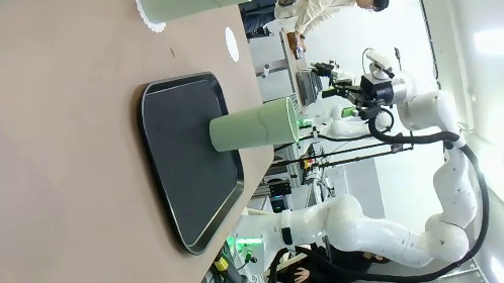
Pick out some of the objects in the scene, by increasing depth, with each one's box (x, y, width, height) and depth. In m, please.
1. black tray: [139, 73, 105, 182], 0.600 m
2. light green cup: [209, 97, 90, 55], 0.640 m

